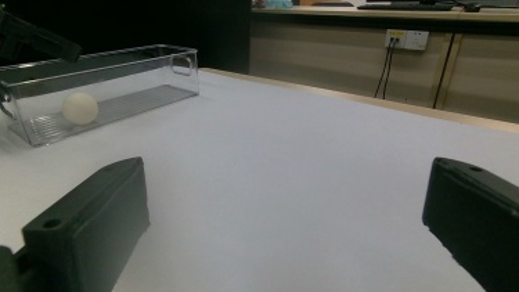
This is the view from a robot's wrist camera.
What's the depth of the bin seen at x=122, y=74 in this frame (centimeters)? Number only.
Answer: 38.3
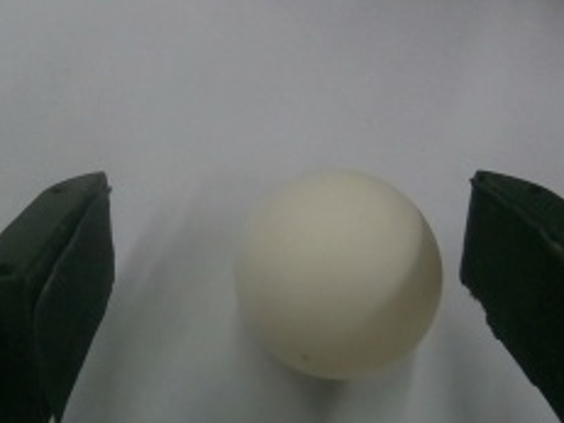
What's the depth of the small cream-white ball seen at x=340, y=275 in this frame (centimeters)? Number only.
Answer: 9.3
